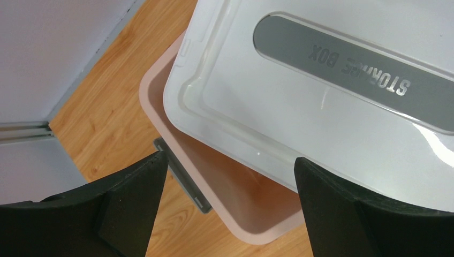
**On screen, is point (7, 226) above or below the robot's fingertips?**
below

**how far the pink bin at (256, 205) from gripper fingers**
14.1 cm

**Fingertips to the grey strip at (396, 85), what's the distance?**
12.9 cm

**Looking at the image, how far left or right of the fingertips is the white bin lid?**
6.2 cm right

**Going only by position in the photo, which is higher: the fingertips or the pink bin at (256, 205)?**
the fingertips

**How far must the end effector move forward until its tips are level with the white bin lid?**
6.6 cm

